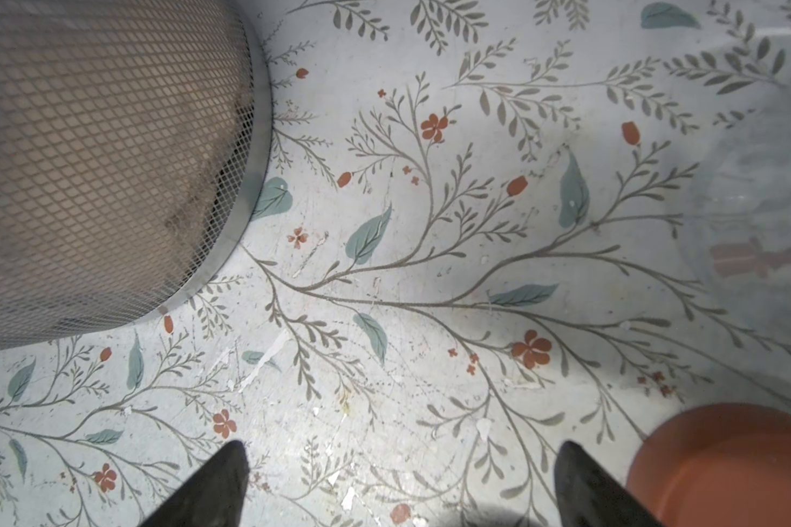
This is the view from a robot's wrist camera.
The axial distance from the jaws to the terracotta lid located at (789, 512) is 1.0 cm.
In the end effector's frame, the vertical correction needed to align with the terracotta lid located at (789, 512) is 3.6 cm down.
